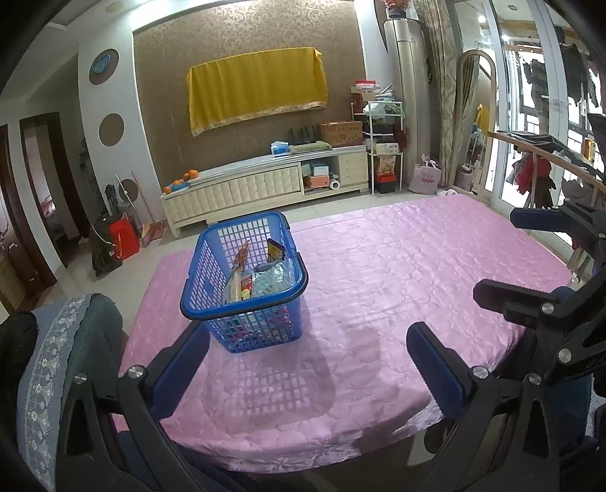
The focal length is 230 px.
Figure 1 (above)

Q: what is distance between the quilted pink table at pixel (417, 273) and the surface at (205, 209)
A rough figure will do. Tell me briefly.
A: Somewhere around 64 inches.
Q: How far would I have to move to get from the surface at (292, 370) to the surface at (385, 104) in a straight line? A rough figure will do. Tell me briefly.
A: It comes to 77 inches.
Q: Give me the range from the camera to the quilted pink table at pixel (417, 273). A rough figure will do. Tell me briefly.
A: It's 18 inches away.
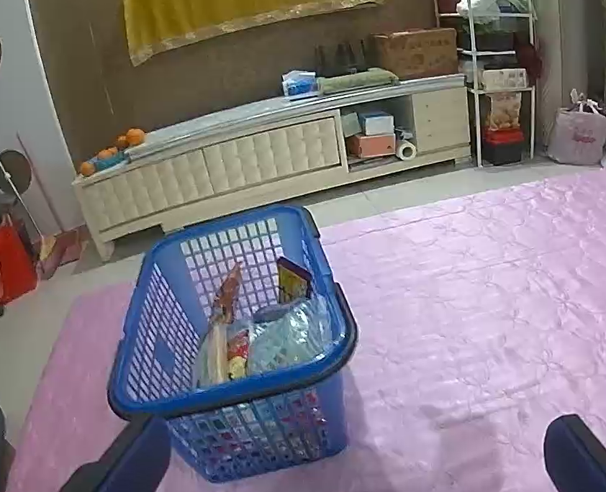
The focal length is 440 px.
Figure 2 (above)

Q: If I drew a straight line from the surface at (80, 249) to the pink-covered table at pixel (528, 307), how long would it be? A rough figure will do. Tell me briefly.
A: roughly 80 inches
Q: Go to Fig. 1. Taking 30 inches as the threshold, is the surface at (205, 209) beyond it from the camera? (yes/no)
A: yes
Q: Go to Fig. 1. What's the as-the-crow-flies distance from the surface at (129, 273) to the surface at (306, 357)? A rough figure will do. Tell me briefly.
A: Just about 68 inches.
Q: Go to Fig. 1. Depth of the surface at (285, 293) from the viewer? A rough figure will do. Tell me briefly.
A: Somewhere near 11 inches.
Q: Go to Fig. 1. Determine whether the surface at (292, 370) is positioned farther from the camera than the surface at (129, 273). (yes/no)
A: no
